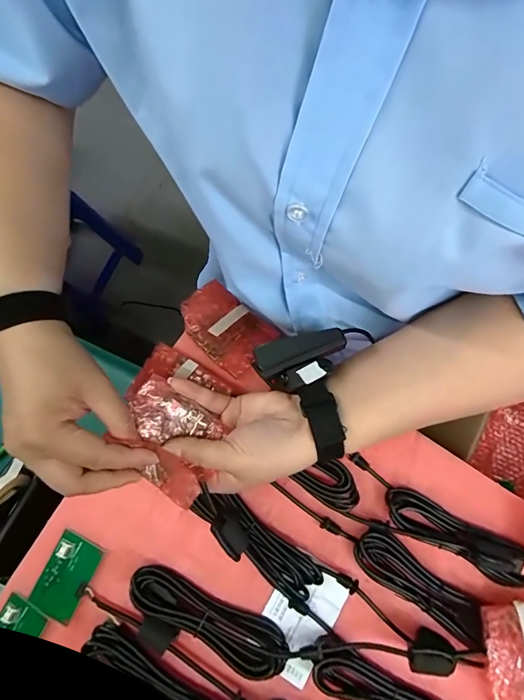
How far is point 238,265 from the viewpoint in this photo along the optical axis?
27.9 cm

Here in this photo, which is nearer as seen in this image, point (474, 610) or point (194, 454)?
point (194, 454)

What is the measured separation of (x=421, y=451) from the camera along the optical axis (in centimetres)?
37.6

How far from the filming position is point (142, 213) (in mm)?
1436

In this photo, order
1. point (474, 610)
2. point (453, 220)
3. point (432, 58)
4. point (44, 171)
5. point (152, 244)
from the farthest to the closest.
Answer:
point (152, 244) → point (474, 610) → point (44, 171) → point (453, 220) → point (432, 58)

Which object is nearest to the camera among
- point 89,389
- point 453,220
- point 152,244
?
point 453,220

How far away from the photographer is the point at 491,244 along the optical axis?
0.165 meters

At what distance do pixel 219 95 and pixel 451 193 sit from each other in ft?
0.360

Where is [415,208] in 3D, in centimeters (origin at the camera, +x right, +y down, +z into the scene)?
(6.7, -6.2, 16.8)

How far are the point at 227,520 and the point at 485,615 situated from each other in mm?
235

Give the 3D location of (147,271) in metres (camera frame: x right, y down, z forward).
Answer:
(-0.437, -0.300, 1.461)

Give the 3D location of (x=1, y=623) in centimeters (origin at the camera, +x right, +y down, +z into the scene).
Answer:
(-23.5, 24.7, 34.4)

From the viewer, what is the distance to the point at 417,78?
144mm

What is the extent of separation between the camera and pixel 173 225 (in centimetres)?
153.6

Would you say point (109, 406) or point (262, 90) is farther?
point (109, 406)

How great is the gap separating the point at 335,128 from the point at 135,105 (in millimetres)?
151

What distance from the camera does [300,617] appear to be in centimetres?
34.5

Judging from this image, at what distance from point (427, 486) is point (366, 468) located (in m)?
0.062

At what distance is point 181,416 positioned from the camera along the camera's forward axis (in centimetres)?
30.7

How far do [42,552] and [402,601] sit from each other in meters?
0.338

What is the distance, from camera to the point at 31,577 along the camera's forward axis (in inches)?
13.89

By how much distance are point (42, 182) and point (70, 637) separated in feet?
1.280

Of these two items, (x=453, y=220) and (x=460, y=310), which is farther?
(x=460, y=310)
